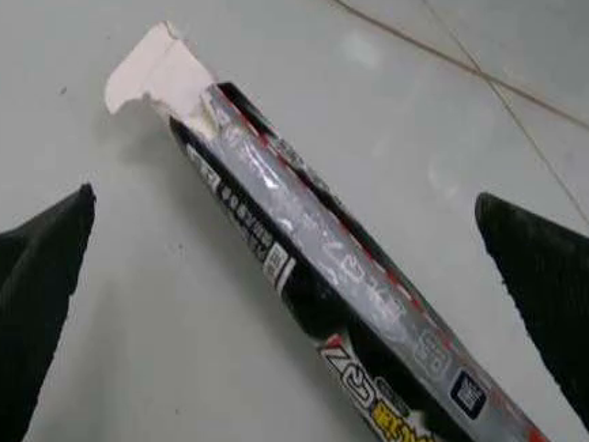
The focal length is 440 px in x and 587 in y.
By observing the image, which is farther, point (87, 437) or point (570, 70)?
point (570, 70)

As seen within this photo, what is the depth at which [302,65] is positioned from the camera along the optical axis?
0.728 ft

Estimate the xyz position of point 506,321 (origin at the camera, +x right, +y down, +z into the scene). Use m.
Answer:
(0.076, 0.027, 0.172)

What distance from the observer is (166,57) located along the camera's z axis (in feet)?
0.521

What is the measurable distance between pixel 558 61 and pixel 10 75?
1.088 ft

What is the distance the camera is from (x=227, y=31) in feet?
0.715

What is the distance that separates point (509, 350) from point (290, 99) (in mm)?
114

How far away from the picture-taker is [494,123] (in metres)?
0.248

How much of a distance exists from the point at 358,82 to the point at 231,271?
12.0 cm

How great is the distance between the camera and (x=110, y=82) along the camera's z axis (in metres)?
0.157

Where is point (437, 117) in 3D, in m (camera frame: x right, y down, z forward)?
(0.072, -0.040, 0.233)

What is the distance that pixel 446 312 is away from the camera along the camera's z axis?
0.539 feet

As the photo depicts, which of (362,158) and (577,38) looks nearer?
(362,158)

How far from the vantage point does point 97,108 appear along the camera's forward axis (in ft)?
0.532

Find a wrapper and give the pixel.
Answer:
(350,275)

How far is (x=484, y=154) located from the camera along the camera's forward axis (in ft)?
0.748

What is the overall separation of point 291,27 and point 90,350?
0.172m
